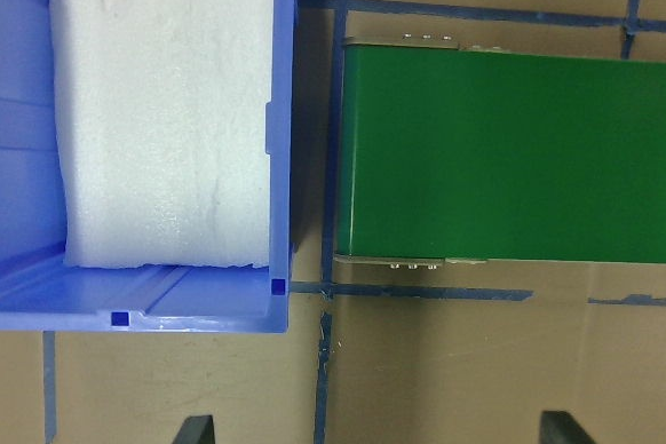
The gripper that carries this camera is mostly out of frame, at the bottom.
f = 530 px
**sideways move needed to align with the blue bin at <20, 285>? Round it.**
23 cm to the left.

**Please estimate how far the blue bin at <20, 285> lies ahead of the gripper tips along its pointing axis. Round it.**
20 cm.

